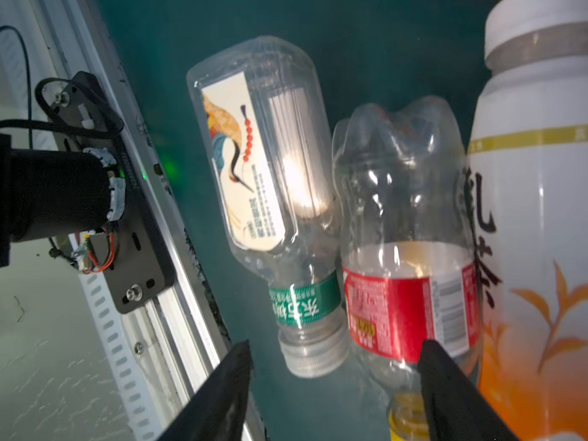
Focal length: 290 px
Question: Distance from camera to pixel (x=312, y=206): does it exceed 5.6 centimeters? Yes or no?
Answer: Yes.

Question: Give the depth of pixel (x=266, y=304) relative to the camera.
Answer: ~22.1 centimeters.

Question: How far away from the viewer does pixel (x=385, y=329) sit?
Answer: ~11.8 centimeters.

